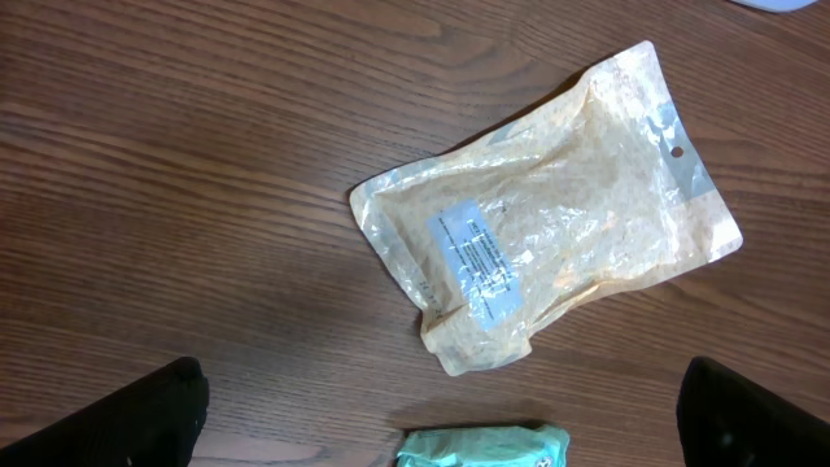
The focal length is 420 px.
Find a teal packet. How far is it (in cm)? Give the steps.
Location: (499, 446)
Edge pixels: (402, 446), (567, 446)
Apparent size = 567 - 402 = 165 px
Physical size ~ 11.3 cm
Depth = focal length * physical size / apparent size = 420 * 11.3 / 165 = 28.8 cm
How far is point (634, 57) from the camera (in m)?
0.28
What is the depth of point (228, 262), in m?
0.25
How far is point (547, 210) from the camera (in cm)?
26.4
